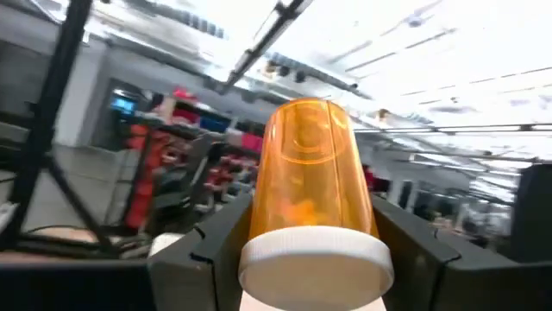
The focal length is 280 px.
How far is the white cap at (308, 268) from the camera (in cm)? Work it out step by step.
Real size ~ 3.9 cm
Edge pixels: (240, 268), (392, 268)
Size in the image = 392 - 240 = 152 px
Distance = focal length * real size / size in the image = 280 * 3.9 / 152 = 7.2 cm
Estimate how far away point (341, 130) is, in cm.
10.0
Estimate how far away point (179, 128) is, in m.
2.417
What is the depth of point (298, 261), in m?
0.070
